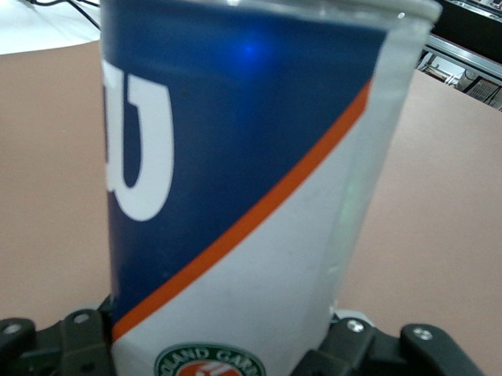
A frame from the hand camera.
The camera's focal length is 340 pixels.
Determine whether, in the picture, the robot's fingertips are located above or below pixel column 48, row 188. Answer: Below
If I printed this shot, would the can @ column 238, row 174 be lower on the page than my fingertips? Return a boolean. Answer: False
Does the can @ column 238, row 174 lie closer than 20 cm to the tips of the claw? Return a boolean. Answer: True
